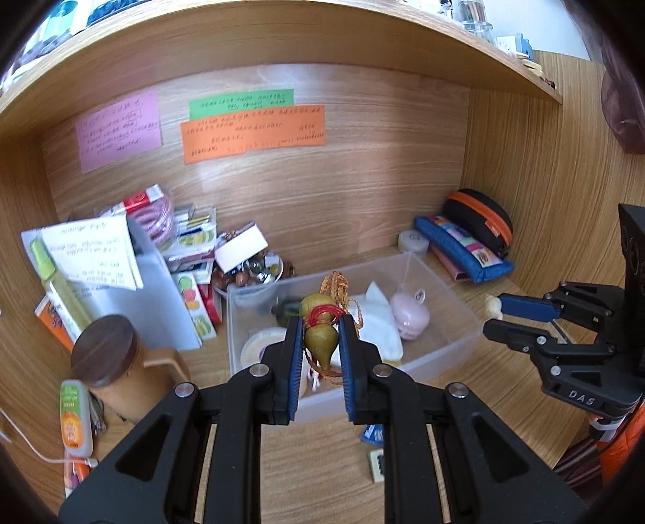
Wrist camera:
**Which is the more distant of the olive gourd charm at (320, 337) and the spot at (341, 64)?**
the spot at (341, 64)

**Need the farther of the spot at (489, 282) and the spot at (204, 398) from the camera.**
the spot at (489, 282)

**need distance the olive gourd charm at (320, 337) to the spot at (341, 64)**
approximately 37.2 cm

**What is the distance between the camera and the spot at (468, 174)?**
approximately 44.8 cm

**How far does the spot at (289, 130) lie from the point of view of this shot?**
approximately 32.4 cm

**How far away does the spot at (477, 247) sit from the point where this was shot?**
approximately 37.7 cm

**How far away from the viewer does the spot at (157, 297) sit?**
approximately 24.8 cm

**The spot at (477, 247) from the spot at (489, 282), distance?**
approximately 8.2 cm

